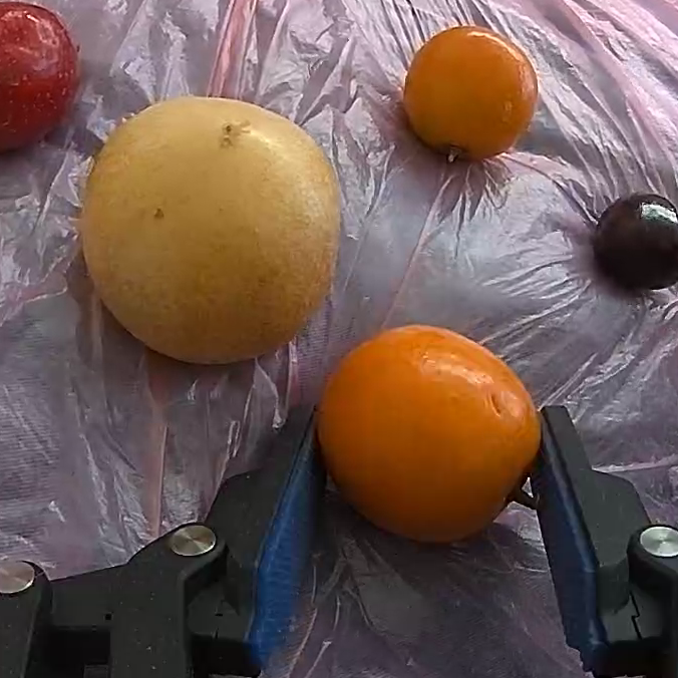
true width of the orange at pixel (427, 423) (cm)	4
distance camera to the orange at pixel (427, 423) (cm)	10
